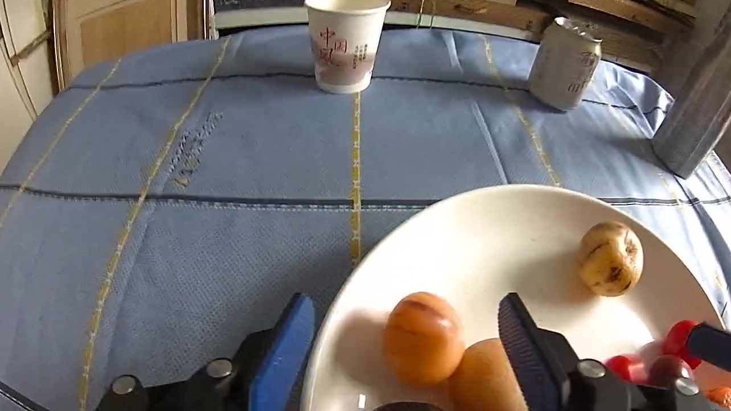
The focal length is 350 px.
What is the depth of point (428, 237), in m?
0.171
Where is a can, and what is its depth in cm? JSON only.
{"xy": [566, 61], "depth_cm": 29.7}
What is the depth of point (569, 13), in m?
0.984
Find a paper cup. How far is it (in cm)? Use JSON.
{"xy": [345, 18], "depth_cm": 24.2}
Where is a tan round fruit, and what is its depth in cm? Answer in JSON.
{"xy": [610, 254], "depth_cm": 16.6}
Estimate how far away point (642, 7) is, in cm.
91.0
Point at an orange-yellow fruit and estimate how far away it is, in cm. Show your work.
Location: (424, 347)
Edges: (383, 338), (460, 338)
Apparent size = 460 - 383 = 77 px
True size ~ 3.0 cm
Distance = focal length * true size / apparent size = 350 * 3.0 / 77 = 13.6 cm
